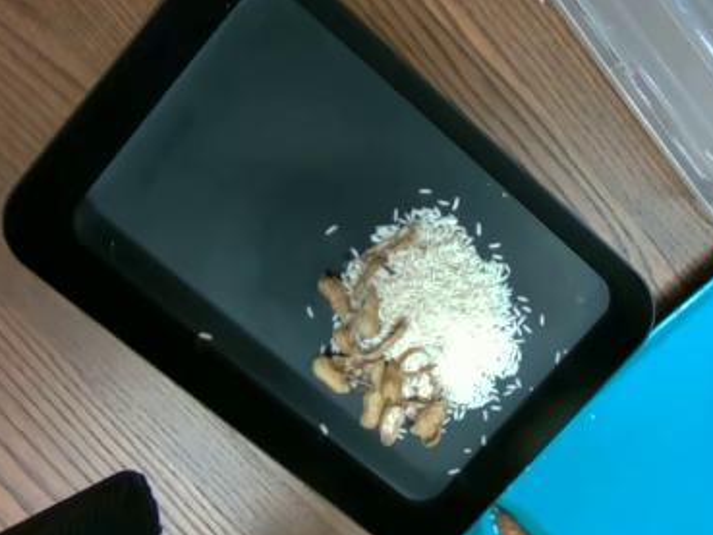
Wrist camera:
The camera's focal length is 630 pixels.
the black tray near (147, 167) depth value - 34.4 centimeters
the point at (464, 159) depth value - 32.3 centimeters
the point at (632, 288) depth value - 30.6 centimeters
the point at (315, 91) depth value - 32.8 centimeters
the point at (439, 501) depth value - 34.7 centimeters
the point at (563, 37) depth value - 31.3 centimeters
